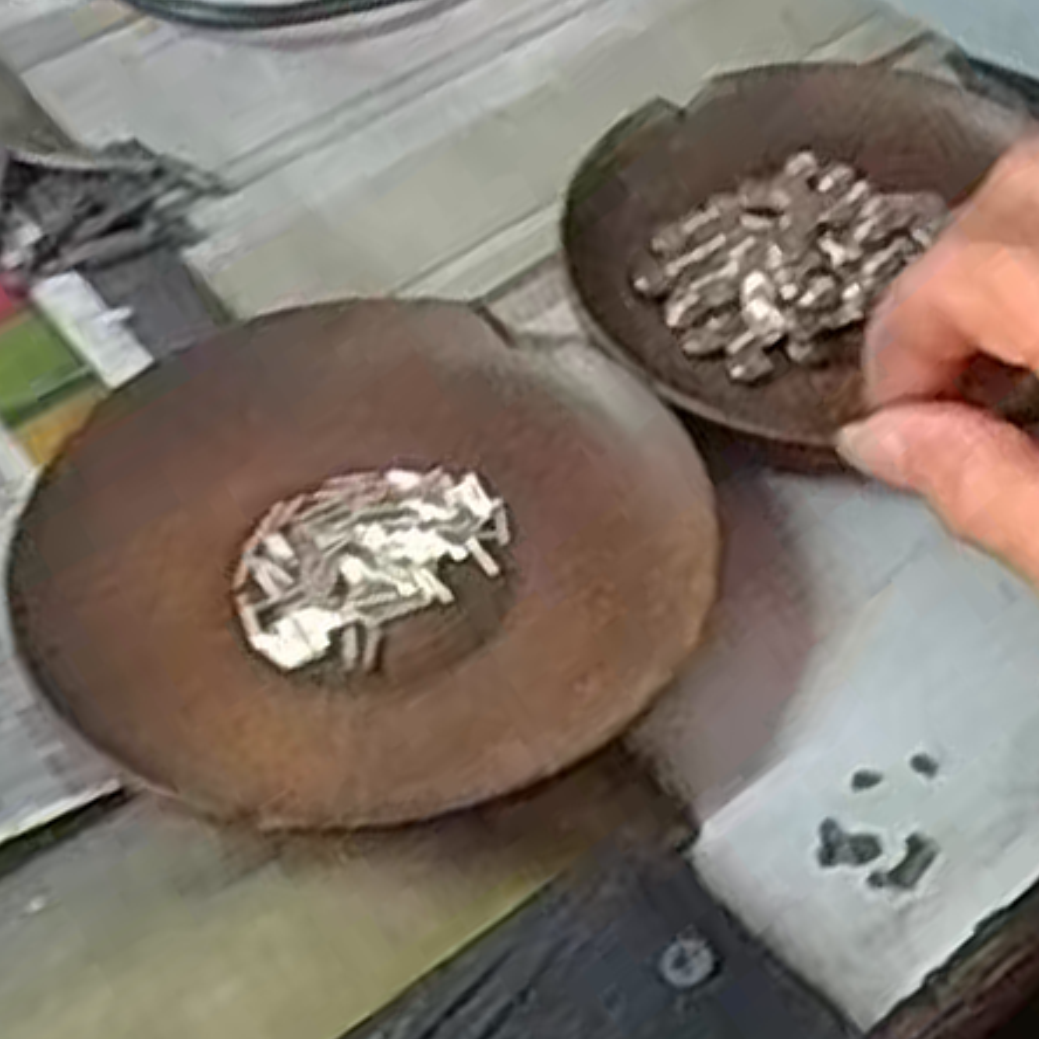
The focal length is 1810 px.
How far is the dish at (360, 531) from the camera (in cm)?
31.3
